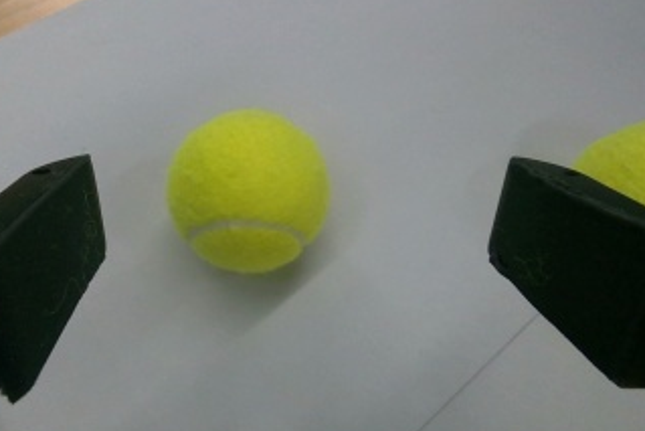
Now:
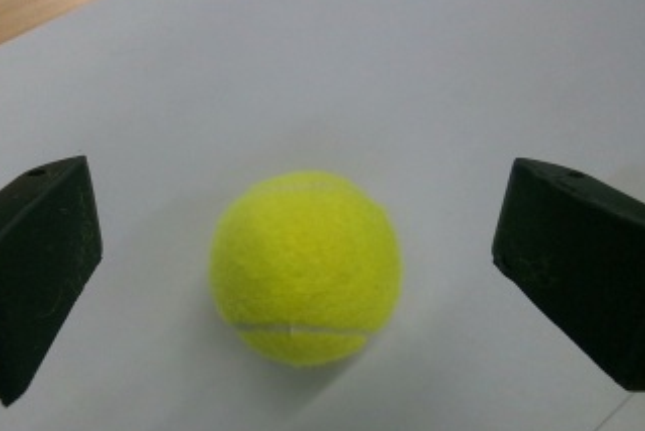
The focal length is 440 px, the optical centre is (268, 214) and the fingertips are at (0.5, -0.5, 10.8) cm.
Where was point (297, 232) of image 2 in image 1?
[231, 143]
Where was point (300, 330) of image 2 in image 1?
[237, 225]
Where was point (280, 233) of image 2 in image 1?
[218, 146]
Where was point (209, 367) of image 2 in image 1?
[172, 291]
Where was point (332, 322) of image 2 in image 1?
[263, 216]
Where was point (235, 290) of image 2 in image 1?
[184, 197]
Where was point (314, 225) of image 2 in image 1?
[246, 139]
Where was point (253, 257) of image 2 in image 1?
[198, 167]
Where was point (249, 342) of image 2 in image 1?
[200, 249]
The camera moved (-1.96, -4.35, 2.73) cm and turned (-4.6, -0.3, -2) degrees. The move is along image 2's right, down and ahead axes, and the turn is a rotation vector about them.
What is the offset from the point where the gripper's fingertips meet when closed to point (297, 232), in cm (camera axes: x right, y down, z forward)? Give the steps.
Match in image 1: (231, 143)
Lens distortion: small
With the camera's turn undone = (231, 143) rotated by (4.6, 0.3, 2) degrees = (236, 105)
Disparity in y = 105 - 232 = -127 px
Pixels from centre = 105 - 214 = -109 px
Depth = (focal length * move down - pixels from centre * move ahead) / disparity = (440 * (-4.35) - (-109) * 2.73) / (-127) = (-1914 - (-297.57)) / (-127) = -1616.43 / (-127) = 12.7 cm
Right of the camera = (x - centre x) * depth / focal length = (297 - 268) * 12.7 / 440 = 0.8 cm
Down from the camera = (y - centre y) * depth / focal length = (232 - 214) * 12.7 / 440 = 0.5 cm
From the fingertips = (right, down, depth) - fingertips = (0.8, 0.5, 12.7) - (0.5, -0.5, 10.8) = (0.3, 1.0, 1.9) cm
Would the fingertips close on that exact spot? no
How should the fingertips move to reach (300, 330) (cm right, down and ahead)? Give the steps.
Match in image 1: (237, 225)
Lens distortion: small
With the camera's turn undone = (237, 225) rotated by (4.6, 0.3, 2) degrees = (240, 189)
Disparity in y = 189 - 330 = -141 px
Pixels from centre = 189 - 214 = -25 px
Depth = (focal length * move down - pixels from centre * move ahead) / disparity = (440 * (-4.35) - (-25) * 2.73) / (-141) = (-1914 - (-68.25)) / (-141) = -1845.75 / (-141) = 13.1 cm
Right of the camera = (x - centre x) * depth / focal length = (300 - 268) * 13.1 / 440 = 1.0 cm
Down from the camera = (y - centre y) * depth / focal length = (330 - 214) * 13.1 / 440 = 3.5 cm
From the fingertips = (right, down, depth) - fingertips = (1.0, 3.5, 13.1) - (0.5, -0.5, 10.8) = (0.5, 4.0, 2.3) cm
Would the fingertips close on that exact spot? no
